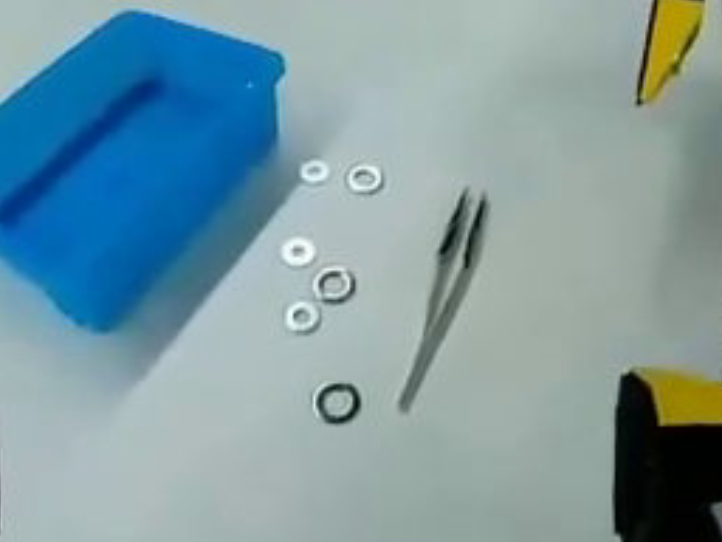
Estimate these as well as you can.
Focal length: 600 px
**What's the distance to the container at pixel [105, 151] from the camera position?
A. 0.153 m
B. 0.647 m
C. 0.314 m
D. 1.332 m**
C.

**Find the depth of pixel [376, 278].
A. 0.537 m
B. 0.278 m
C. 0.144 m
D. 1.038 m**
B.

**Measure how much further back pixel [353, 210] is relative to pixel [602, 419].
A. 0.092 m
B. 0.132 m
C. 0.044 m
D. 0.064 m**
D.

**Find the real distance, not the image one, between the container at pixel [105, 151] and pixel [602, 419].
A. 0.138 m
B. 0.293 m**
B.

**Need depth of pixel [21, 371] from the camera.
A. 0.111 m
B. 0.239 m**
B.

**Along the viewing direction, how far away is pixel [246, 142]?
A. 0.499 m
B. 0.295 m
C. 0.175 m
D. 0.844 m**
B.

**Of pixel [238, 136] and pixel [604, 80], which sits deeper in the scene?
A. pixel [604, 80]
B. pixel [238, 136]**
A.

